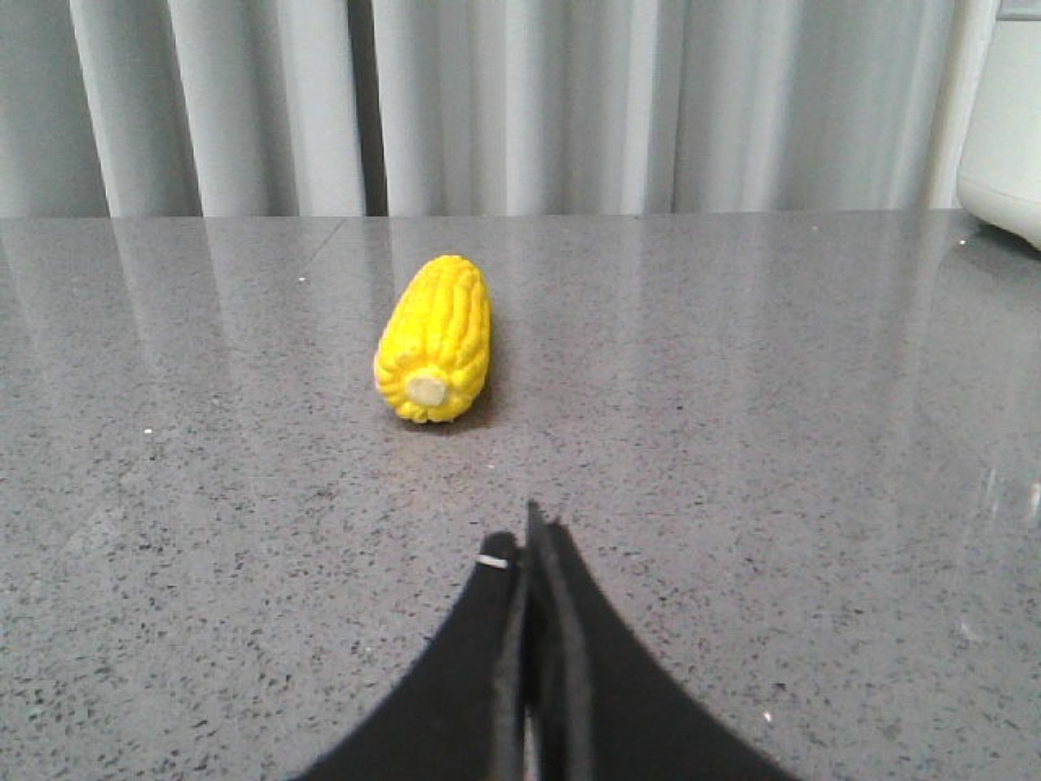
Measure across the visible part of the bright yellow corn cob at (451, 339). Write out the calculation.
Actual size: about 5.3 cm
Edges: (379, 339), (492, 339)
Apparent size = 492 - 379 = 113 px
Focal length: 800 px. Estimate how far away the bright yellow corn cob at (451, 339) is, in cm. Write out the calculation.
Distance = focal length * actual size / apparent size = 800 * 5.3 / 113 = 37.5 cm
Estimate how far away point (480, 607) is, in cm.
9.0
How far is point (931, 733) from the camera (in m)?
0.207
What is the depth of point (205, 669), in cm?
22.9
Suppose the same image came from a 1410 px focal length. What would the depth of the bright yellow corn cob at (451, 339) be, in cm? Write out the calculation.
Distance = focal length * actual size / apparent size = 1410 * 5.3 / 113 = 66.1 cm
